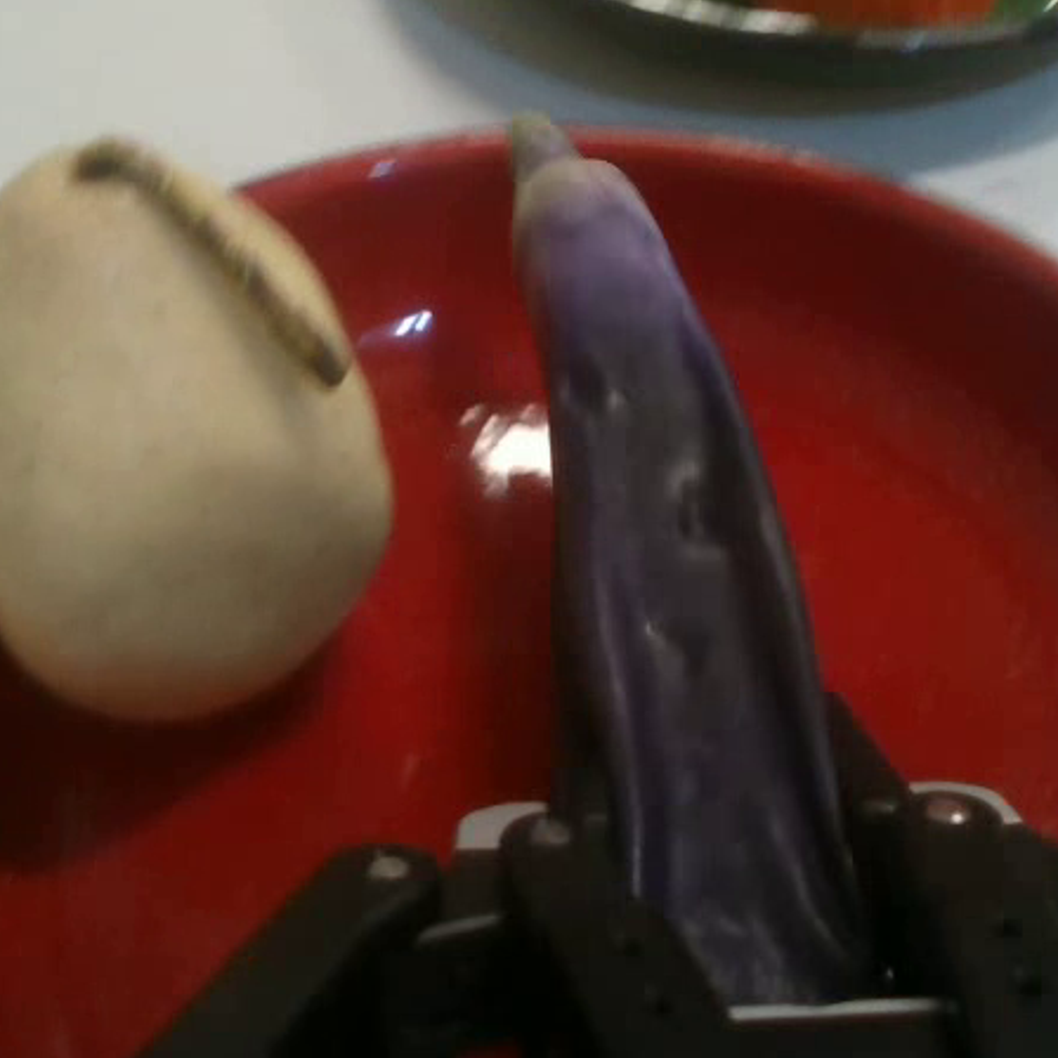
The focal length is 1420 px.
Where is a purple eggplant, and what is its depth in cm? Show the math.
Location: (688, 660)
Endpoints: (556, 585), (785, 538)
Span in the image = sqrt((785 - 556)^2 + (585 - 538)^2) = 234 px
Real span: about 2.9 cm
Distance from the camera = focal length * real span / span in the image = 1420 * 2.9 / 234 = 17.6 cm
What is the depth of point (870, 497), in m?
0.27
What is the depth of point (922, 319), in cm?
27.4
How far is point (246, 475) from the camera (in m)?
0.19
